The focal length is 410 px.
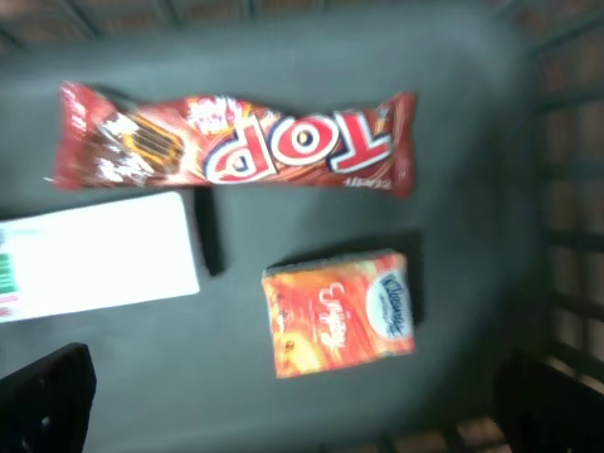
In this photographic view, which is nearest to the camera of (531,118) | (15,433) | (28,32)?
(15,433)

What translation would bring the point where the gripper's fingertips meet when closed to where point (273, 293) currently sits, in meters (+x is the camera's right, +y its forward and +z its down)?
(-0.012, 0.104, -0.001)

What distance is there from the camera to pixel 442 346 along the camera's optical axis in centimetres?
23.3

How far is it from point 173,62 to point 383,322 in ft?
0.55

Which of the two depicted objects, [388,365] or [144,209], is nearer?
[144,209]

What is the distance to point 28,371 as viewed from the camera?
0.08m

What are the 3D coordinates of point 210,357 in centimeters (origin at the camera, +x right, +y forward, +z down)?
(-5.0, 22.5, 7.3)

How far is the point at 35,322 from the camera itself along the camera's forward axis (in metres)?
0.21

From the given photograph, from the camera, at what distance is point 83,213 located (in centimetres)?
18.7

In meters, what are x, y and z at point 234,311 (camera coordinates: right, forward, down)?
(-0.037, 0.223, 0.046)

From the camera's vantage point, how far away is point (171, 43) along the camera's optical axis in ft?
0.66

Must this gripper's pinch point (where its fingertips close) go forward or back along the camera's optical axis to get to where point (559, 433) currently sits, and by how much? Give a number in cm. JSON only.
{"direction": "back", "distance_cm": 2.0}

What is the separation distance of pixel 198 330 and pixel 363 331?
90mm

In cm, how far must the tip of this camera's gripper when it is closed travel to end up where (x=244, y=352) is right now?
13.9

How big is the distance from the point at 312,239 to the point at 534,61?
147 millimetres

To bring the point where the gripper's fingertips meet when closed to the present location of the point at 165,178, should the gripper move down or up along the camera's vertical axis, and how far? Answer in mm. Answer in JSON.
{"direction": "up", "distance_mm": 57}

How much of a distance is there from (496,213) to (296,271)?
117mm

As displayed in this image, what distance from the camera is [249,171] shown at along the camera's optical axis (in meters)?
0.19

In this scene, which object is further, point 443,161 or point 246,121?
point 443,161

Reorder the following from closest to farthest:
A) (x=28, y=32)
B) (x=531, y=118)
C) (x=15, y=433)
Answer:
(x=15, y=433) < (x=28, y=32) < (x=531, y=118)

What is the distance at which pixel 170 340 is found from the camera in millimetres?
222

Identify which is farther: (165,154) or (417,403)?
(417,403)

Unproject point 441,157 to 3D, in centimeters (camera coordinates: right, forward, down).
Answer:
(7.5, 22.2, -3.7)

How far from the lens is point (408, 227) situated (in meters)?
0.23

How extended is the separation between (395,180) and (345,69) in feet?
0.21

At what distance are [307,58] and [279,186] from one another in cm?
6.7

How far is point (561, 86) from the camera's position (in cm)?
19.9
